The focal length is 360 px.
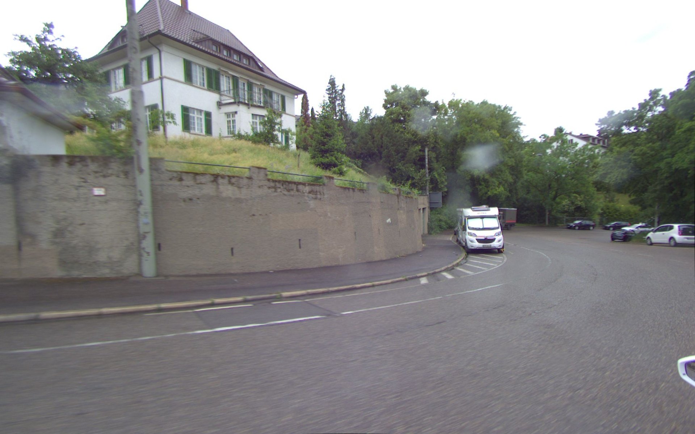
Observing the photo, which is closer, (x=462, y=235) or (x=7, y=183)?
(x=7, y=183)

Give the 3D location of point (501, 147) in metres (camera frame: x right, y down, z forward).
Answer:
(22.41, -10.23, 52.72)

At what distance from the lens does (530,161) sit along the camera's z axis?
6089cm

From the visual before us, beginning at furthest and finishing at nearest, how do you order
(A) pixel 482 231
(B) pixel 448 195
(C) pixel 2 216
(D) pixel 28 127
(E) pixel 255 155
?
(B) pixel 448 195 → (A) pixel 482 231 → (E) pixel 255 155 → (D) pixel 28 127 → (C) pixel 2 216

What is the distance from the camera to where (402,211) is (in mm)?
19092

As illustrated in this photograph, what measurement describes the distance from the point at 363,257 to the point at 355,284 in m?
5.40

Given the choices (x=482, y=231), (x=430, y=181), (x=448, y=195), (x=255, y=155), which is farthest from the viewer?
(x=448, y=195)

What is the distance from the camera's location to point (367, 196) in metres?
15.7

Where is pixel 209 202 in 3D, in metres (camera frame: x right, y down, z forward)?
(-4.15, -0.49, 10.50)

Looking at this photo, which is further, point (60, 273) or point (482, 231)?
point (482, 231)

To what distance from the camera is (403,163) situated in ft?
136

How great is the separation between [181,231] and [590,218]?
72676 millimetres

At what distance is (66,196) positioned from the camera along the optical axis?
8.74 m

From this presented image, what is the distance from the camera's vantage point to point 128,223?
369 inches

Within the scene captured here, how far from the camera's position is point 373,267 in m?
12.4

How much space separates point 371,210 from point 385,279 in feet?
18.7

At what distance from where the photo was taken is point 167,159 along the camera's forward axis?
12072 mm

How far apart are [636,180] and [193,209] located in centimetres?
4399

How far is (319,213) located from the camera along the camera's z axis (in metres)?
13.2

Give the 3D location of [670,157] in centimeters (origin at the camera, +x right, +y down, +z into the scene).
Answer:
(2318, -436, 2579)

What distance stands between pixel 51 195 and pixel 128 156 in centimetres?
188

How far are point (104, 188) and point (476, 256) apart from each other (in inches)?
590

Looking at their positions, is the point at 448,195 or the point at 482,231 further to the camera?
the point at 448,195
